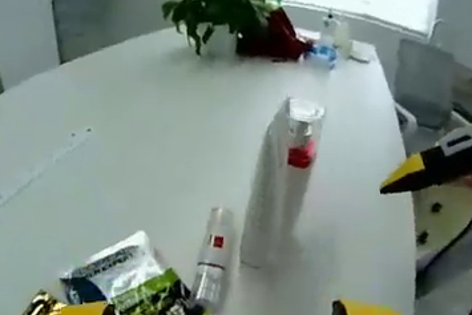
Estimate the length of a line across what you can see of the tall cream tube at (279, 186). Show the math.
Physical size ~ 16.0 cm
Edge pixels: (258, 269), (302, 100)
Size in pixels = sqrt((302 - 258)**2 + (269 - 100)**2) = 175 px
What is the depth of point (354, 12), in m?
1.795
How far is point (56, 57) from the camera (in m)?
2.445
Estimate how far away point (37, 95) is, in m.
0.707
